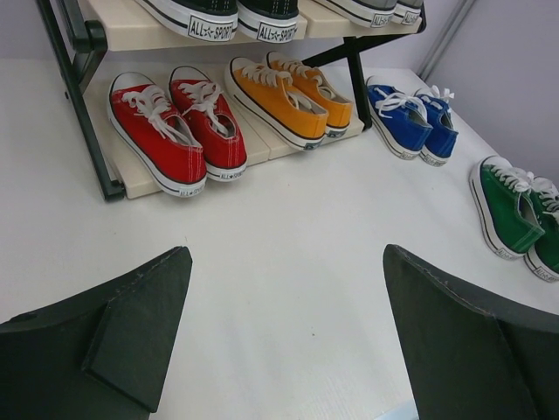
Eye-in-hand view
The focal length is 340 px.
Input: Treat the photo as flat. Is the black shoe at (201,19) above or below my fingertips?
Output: Above
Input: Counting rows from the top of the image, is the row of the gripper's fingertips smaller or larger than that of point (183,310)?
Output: Smaller
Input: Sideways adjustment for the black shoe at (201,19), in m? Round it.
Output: Left: 0.07 meters
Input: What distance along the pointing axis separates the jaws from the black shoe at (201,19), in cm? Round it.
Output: 22 centimeters
